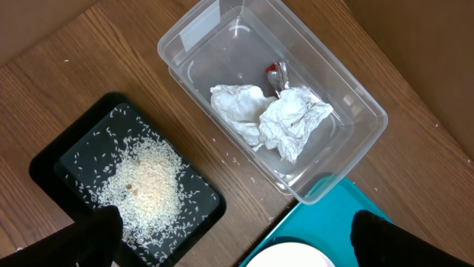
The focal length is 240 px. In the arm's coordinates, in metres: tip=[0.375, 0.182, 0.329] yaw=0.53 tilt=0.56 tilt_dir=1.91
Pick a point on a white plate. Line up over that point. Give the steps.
White plate: at (295, 254)
Going straight down, the gripper lands at: (214, 169)
Error right in the picture ≈ 0.142 m
Error up in the picture ≈ -0.145 m
Picture right, in the arm's axes = (cos(yaw), sin(yaw)) = (cos(0.53), sin(0.53)) = (0.863, 0.506)
Picture up, in the arm's axes = (-sin(yaw), cos(yaw)) = (-0.506, 0.863)
Move = error right * picture right + error up * picture up = 0.142 * (0.863, 0.506) + (-0.145) * (-0.506, 0.863) = (0.196, -0.053) m
New position = tip + move = (0.375, 0.182) + (0.196, -0.053) = (0.571, 0.129) m
Length of the move = sqrt(0.196^2 + (-0.053)^2) = 0.203 m
Lined up before the move (within 0.02 m)? 0.203 >= 0.02, so no
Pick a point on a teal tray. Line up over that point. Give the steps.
Teal tray: at (315, 225)
Going straight down, the gripper lands at: (214, 169)
Error right in the picture ≈ 0.183 m
Error up in the picture ≈ -0.099 m
Picture right, in the arm's axes = (cos(yaw), sin(yaw)) = (cos(0.53), sin(0.53)) = (0.863, 0.506)
Picture up, in the arm's axes = (-sin(yaw), cos(yaw)) = (-0.506, 0.863)
Move = error right * picture right + error up * picture up = 0.183 * (0.863, 0.506) + (-0.099) * (-0.506, 0.863) = (0.208, 0.007) m
New position = tip + move = (0.375, 0.182) + (0.208, 0.007) = (0.583, 0.189) m
Length of the move = sqrt(0.208^2 + 0.007^2) = 0.208 m
Lined up before the move (within 0.02 m)? 0.208 >= 0.02, so no
